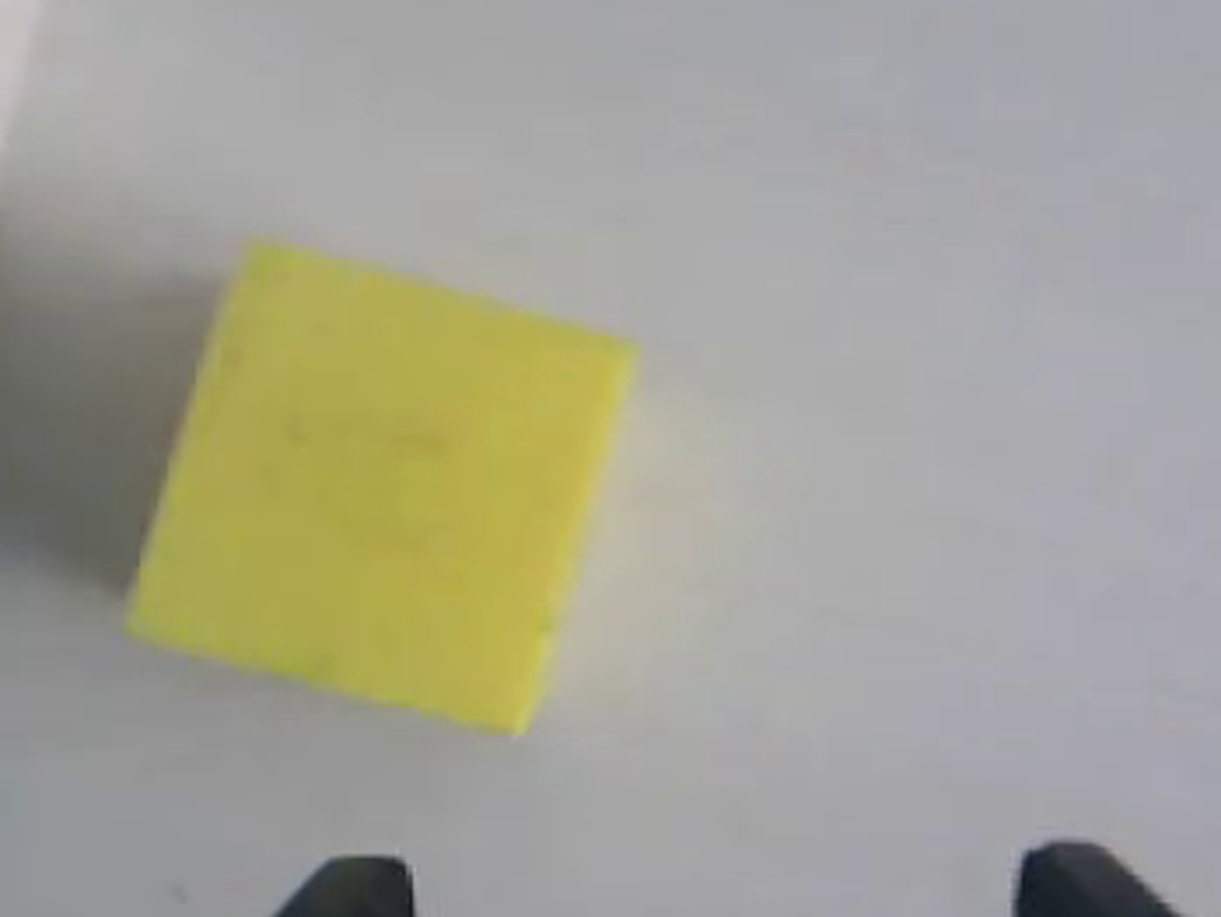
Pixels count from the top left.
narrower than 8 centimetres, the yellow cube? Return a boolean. true
